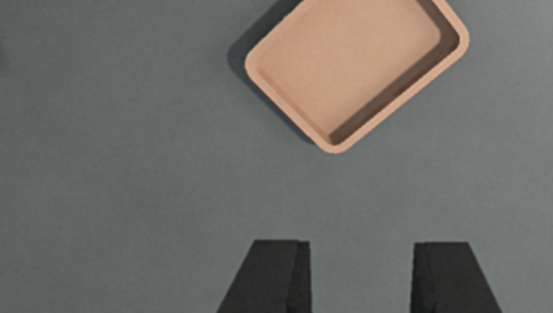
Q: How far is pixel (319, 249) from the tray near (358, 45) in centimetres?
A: 13.2 cm
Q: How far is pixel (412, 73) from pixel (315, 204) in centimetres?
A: 9.9 cm
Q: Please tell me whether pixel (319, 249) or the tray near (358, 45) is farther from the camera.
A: Pixel (319, 249)
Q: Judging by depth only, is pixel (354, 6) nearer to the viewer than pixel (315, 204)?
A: Yes
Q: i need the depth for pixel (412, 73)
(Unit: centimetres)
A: 28.4 cm
